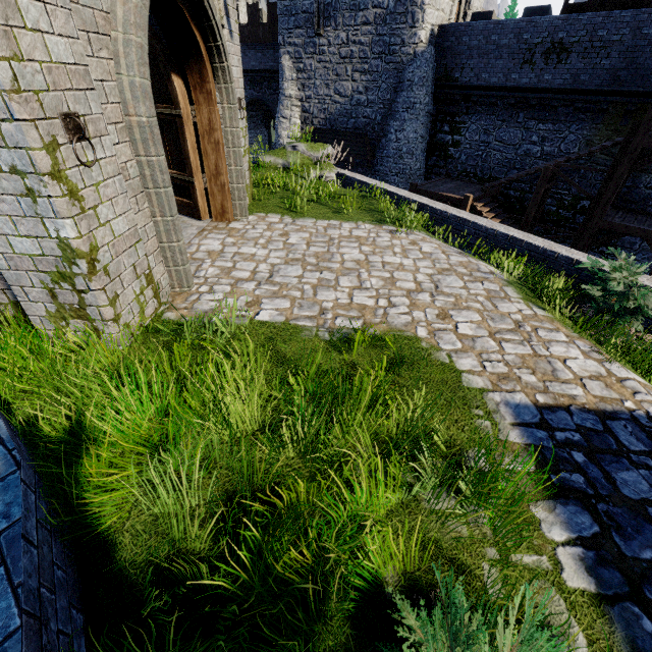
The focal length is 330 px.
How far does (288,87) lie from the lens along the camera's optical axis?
21.8m

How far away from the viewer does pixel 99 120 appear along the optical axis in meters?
3.21

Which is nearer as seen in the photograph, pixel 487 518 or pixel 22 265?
pixel 487 518

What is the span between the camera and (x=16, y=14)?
2.36 metres

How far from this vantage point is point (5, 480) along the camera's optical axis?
196 centimetres

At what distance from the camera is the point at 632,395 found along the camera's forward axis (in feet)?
11.8

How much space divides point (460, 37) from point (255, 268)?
1987 cm

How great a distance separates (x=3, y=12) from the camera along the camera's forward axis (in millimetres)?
2266

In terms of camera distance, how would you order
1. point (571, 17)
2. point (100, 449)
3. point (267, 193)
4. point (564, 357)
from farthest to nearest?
point (571, 17), point (267, 193), point (564, 357), point (100, 449)

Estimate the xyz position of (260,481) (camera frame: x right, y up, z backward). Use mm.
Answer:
(-534, -1262, -2648)

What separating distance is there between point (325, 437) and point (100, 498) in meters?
1.66

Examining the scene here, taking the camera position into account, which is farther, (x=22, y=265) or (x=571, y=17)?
(x=571, y=17)

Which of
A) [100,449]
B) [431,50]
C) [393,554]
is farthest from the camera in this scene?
[431,50]

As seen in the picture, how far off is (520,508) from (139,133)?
512cm

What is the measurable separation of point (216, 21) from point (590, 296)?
7922mm

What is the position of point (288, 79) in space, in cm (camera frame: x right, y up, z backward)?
(-246, 1630, -2159)

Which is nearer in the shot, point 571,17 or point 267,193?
point 267,193

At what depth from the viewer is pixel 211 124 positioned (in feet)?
21.0

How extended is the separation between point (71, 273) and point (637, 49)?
830 inches

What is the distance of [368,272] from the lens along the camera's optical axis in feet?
18.8

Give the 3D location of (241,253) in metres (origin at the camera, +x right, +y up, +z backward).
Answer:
(-1.59, 1.38, -6.17)

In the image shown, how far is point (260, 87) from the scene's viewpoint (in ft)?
87.1

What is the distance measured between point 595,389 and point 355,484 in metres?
3.19
